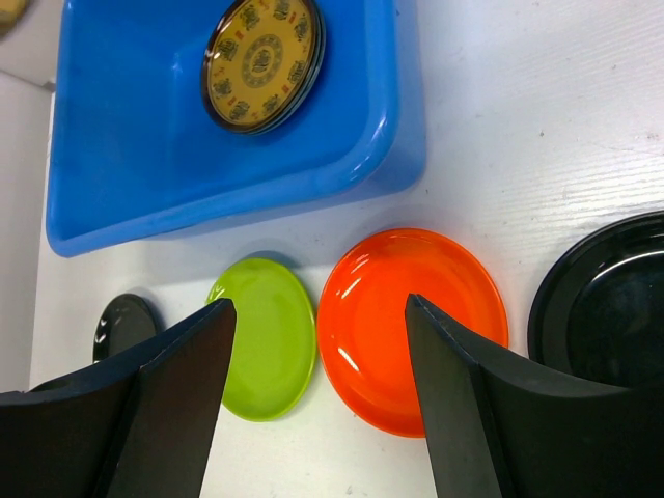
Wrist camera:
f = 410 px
Question: Would you need to slide right to line up with the orange plate at x=397, y=264? Return a boolean.
Answer: true

Question: Is the fingertip distance to the blue bin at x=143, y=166 shorter than 1000 mm? Return a boolean.
Answer: true

Question: Tell me the along-axis distance from the gripper's tips to the black plate at x=596, y=327. Answer in mm. Digits only.
Answer: 38

Question: How far across, left or right, is the black plate at x=596, y=327 from the jaws in mm? Digits only. Use signs: + is right.
Answer: 160

Question: With 40 mm more along my pointing direction, would I still be short of the green plate at x=273, y=360? Return a boolean.
Answer: true

Question: Question for the scene: gripper goes 50 mm ahead in its facing direction — is the orange plate at x=397, y=264 still beyond it? Return a boolean.
Answer: true

Question: If you want to line up with the green plate at x=273, y=360, is it a left or a right move?
Answer: left

